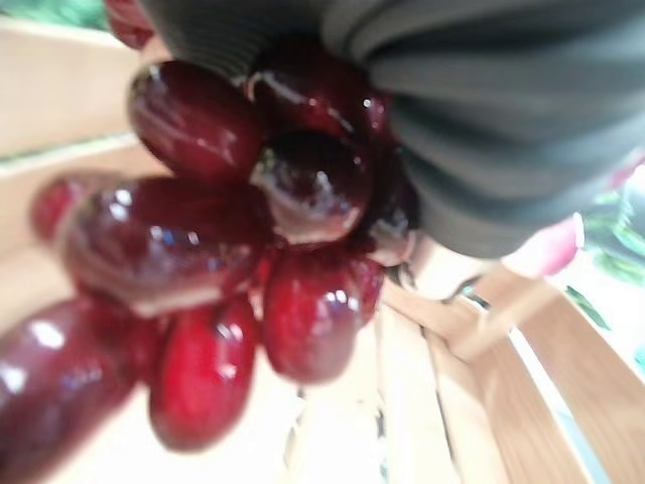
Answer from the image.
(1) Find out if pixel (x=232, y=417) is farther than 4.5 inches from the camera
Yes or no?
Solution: No.
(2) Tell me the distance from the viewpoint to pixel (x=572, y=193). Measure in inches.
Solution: 2.6 inches.
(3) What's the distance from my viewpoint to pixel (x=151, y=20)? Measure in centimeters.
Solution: 7.4 centimeters.
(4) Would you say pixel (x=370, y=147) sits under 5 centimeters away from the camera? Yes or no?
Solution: No.
